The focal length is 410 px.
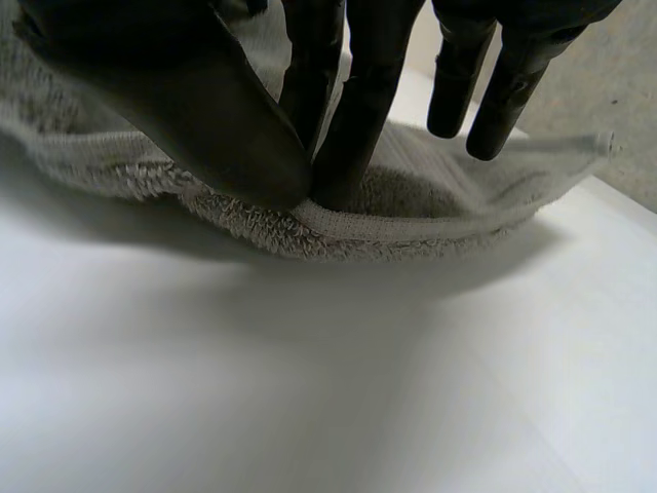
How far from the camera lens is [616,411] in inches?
5.93

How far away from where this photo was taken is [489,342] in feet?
0.508

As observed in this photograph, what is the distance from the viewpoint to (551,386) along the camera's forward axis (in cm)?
14.7

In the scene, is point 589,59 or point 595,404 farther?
point 589,59

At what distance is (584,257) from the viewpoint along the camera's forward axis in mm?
273

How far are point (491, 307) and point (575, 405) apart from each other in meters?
0.047

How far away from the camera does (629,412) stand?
0.502 feet

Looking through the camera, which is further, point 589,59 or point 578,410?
point 589,59

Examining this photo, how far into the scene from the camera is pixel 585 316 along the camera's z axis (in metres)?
0.201

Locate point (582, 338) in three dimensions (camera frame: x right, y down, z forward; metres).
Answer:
(0.118, 0.043, 0.183)

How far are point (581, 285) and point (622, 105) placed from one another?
0.510 metres

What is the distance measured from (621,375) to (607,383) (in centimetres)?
1.5

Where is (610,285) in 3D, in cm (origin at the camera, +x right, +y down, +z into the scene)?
(17.7, 2.6, 24.9)

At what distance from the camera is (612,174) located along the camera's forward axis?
0.595m

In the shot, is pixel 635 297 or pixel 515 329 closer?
pixel 515 329

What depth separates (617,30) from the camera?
59.5 cm

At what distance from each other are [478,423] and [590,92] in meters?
0.685
